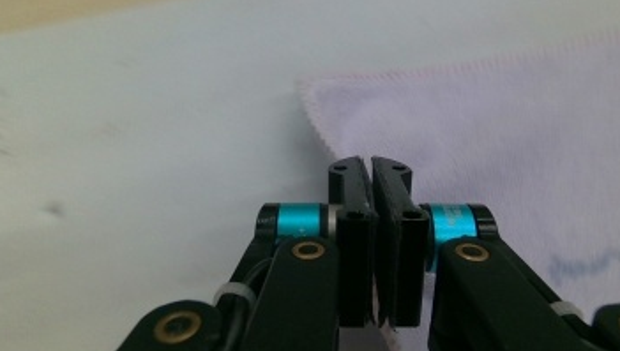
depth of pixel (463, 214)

It's 80 mm away.

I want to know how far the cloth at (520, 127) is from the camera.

I'd say 131 mm.

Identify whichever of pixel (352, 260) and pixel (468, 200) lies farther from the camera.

Pixel (468, 200) sits farther back.

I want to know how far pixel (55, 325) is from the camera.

I'd estimate 114 mm.

